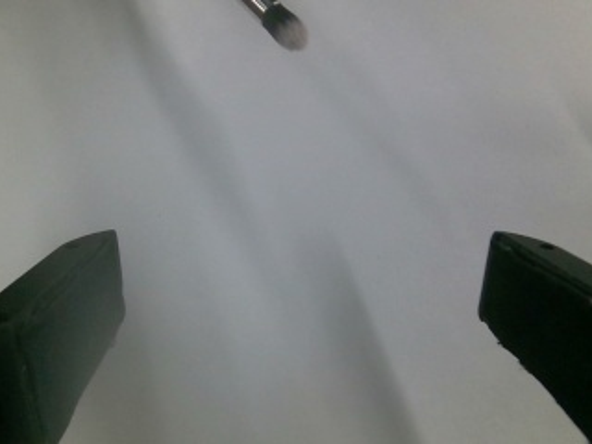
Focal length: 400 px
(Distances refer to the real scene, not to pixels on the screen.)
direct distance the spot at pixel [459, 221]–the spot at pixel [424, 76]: 7.5 cm
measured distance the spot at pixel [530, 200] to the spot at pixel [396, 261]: 6.7 cm
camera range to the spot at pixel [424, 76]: 20.3 cm
